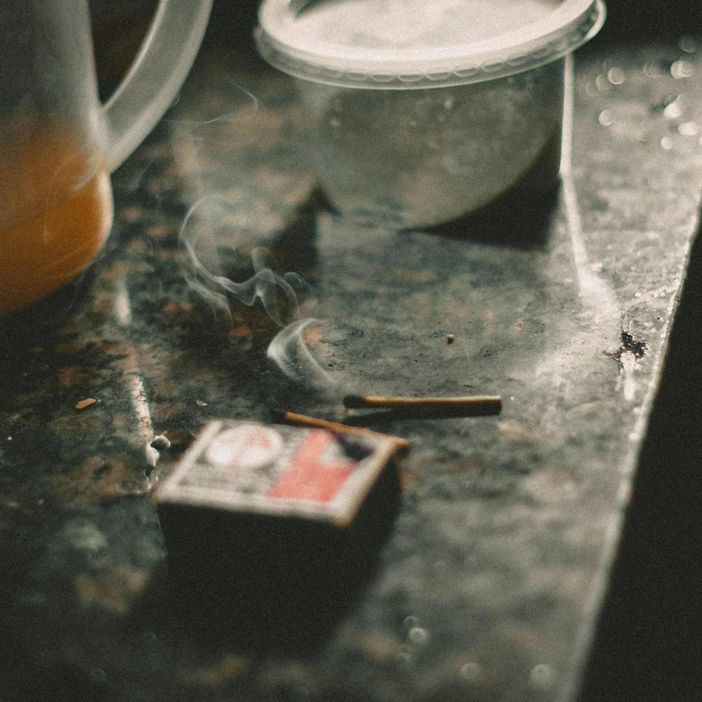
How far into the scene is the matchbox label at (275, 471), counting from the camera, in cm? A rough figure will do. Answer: 24 cm
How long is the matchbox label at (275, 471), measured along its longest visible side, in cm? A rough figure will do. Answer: 5 cm
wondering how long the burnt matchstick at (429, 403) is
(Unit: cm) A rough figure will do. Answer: 4 cm
